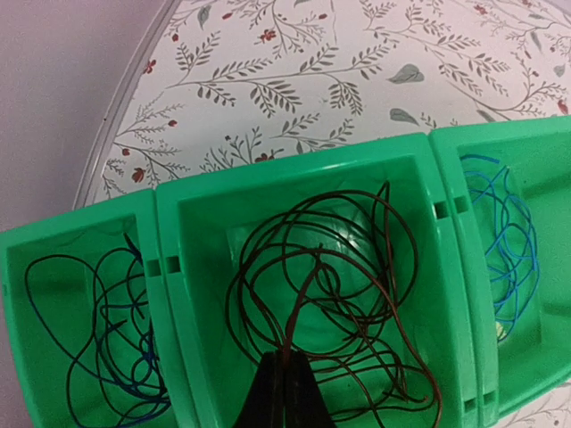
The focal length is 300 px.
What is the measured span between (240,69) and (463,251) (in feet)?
0.656

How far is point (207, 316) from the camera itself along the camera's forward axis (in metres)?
0.126

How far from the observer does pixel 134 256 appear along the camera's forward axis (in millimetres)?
195

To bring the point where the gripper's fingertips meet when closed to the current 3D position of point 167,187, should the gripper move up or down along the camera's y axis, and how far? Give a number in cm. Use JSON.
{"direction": "up", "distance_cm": 6.1}

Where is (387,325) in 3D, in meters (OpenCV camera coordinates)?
(0.067, 0.074, 0.176)

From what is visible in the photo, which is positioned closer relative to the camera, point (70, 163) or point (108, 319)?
point (108, 319)

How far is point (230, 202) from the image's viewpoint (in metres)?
0.137

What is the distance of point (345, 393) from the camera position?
17.3cm

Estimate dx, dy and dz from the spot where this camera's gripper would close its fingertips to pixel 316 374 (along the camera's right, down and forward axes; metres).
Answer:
(0.021, 0.055, 0.083)

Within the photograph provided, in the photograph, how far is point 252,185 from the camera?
0.121 m

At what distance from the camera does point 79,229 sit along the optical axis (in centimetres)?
12.7

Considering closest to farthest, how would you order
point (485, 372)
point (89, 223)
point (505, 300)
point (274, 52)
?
point (485, 372) → point (89, 223) → point (505, 300) → point (274, 52)

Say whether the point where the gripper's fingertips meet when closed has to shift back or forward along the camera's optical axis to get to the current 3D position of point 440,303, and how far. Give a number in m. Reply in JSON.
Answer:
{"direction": "forward", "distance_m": 0.020}

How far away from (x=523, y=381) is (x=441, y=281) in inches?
4.94

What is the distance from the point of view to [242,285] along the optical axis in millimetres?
183

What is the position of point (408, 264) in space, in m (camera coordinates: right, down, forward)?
(0.065, 0.028, 0.148)

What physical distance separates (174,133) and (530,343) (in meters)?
0.321

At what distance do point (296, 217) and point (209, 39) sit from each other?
0.174 m

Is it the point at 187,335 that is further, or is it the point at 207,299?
the point at 207,299

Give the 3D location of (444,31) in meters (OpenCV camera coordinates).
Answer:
(0.146, -0.161, 0.215)

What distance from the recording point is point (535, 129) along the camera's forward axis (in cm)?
11.5

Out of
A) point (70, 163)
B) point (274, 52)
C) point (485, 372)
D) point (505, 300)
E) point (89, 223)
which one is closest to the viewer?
point (485, 372)

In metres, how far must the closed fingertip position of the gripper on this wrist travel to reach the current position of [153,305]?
0.059

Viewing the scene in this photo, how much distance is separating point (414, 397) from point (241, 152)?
196mm

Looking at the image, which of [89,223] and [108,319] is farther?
[108,319]

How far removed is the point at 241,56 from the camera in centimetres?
22.3

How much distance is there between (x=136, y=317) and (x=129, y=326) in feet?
0.033
